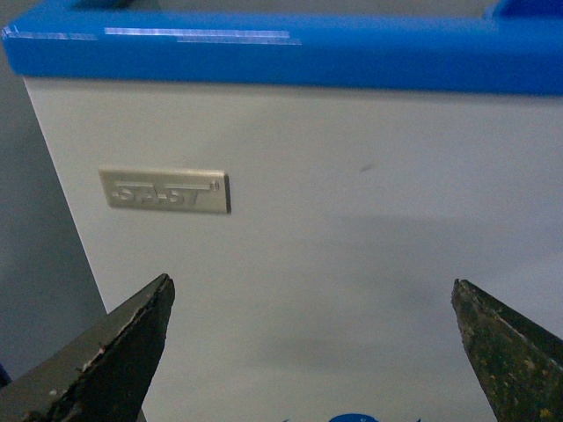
the metal nameplate at column 164, row 190 left or right of hand ... left
approach-axis distance from the jaw tips to the metal nameplate at column 164, row 190 ... 11.7 cm
